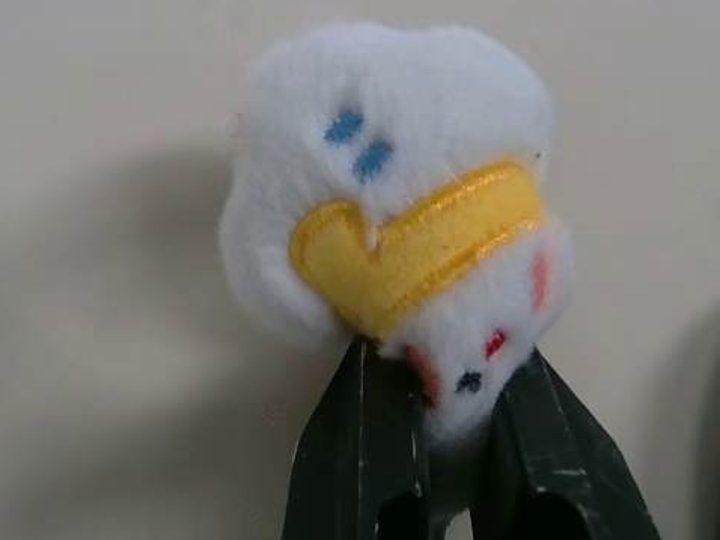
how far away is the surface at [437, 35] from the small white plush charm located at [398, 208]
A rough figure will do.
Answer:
approximately 29 millimetres
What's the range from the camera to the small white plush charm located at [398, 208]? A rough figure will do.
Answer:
approximately 71 millimetres
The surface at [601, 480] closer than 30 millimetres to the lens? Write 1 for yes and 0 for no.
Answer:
0
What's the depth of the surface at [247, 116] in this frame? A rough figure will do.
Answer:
approximately 83 millimetres
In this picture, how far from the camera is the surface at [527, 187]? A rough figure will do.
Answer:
approximately 76 millimetres
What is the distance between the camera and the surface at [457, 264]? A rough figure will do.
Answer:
approximately 68 millimetres
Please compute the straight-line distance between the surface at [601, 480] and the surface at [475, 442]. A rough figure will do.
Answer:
approximately 16 millimetres
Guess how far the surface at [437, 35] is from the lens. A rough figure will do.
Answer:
approximately 82 millimetres
